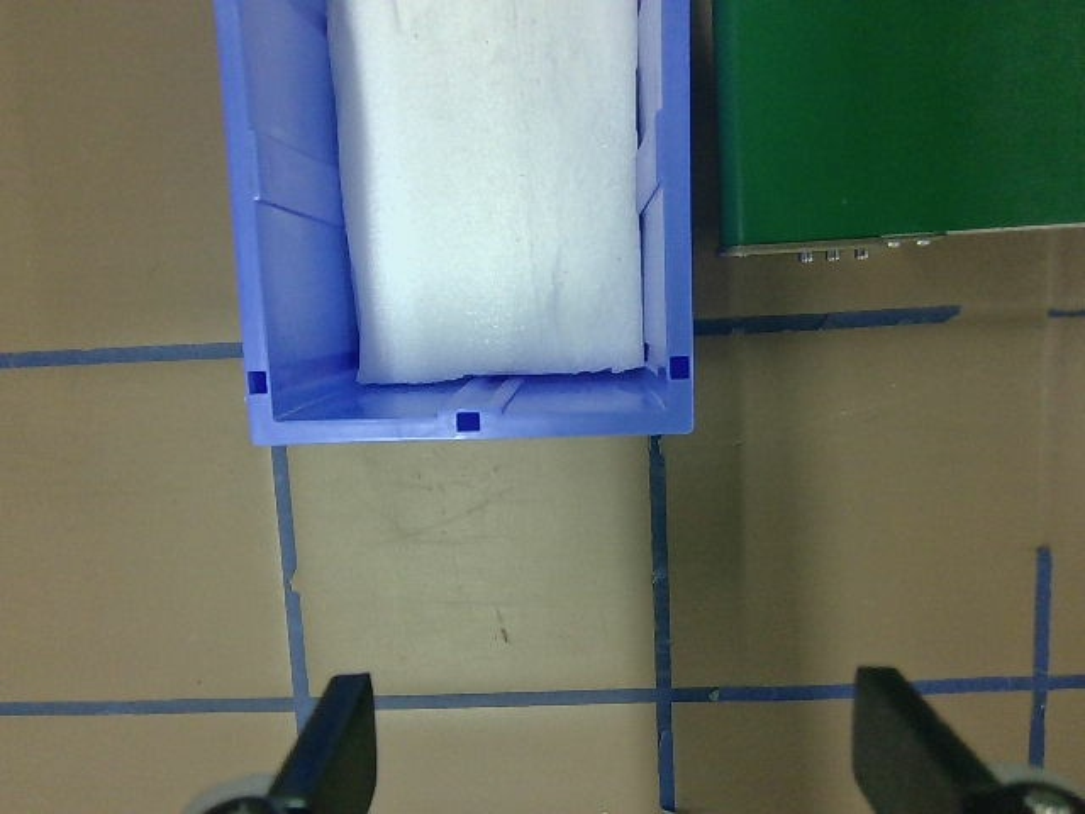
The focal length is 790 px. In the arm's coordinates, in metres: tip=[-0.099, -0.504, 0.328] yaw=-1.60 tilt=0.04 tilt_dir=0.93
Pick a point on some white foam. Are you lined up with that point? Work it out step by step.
White foam: at (487, 111)
Going straight down, the gripper lands at: (590, 454)
Offset right in the picture ~ -0.054 m
Offset up in the picture ~ 0.199 m
Picture right, in the arm's axes = (cos(yaw), sin(yaw)) = (cos(-1.60), sin(-1.60)) = (-0.029, -1.000)
Picture up, in the arm's axes = (-sin(yaw), cos(yaw)) = (1.000, -0.029)
Move = offset right * picture right + offset up * picture up = -0.054 * (-0.029, -1.000) + 0.199 * (1.000, -0.029) = (0.201, 0.048) m
Goal = tip + move = (-0.099, -0.504) + (0.201, 0.048) = (0.102, -0.456) m
Distance to move = sqrt(0.201**2 + 0.048**2) = 0.207 m
Lined up (within 0.02 m)? 0.207 >= 0.02, so no
